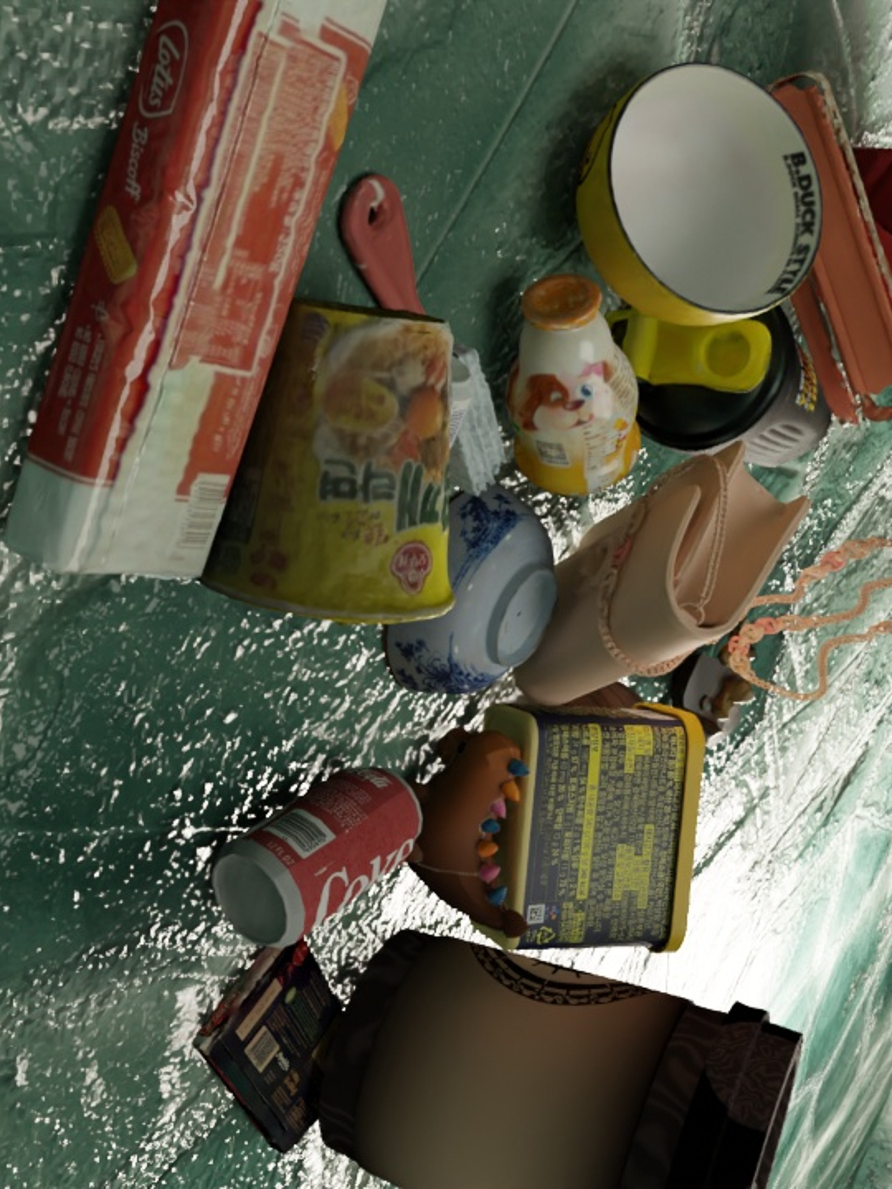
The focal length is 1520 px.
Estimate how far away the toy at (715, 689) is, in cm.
107.4
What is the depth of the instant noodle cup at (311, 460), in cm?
56.5
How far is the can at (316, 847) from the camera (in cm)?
70.0
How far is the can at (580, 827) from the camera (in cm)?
83.9
